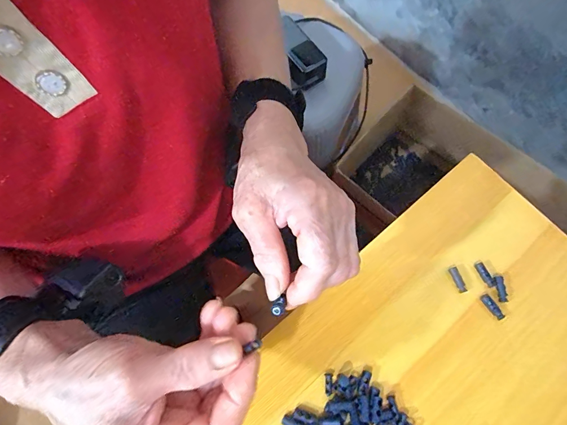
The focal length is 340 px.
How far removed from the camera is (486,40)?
762 mm

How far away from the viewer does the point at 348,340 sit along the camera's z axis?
0.958 ft

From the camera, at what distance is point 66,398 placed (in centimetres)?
17.7

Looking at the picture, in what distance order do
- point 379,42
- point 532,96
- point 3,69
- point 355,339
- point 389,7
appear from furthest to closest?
point 379,42
point 389,7
point 532,96
point 355,339
point 3,69

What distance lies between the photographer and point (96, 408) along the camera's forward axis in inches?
6.77

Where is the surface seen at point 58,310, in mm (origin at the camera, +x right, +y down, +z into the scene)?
(-169, 75, 260)

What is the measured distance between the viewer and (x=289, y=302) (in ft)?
0.68

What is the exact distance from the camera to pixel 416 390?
282 millimetres

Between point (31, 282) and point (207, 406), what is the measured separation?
166 mm

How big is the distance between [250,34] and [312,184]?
158mm

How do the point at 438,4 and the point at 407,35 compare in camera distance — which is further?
the point at 407,35

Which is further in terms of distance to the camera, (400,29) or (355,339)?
(400,29)

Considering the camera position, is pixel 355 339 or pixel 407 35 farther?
pixel 407 35

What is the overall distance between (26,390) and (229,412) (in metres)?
0.12

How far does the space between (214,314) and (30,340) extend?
0.375ft

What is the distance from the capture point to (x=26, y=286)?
0.26 metres

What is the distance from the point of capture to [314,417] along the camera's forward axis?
26.7cm

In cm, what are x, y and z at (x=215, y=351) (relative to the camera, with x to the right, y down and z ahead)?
(-3.7, 7.7, 18.6)

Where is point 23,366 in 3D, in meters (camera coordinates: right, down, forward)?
(-0.150, 0.090, 0.201)

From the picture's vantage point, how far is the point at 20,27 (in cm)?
15.4

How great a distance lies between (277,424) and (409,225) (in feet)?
0.70

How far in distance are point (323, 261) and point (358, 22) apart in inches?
41.07

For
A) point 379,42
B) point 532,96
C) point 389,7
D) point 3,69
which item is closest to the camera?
point 3,69
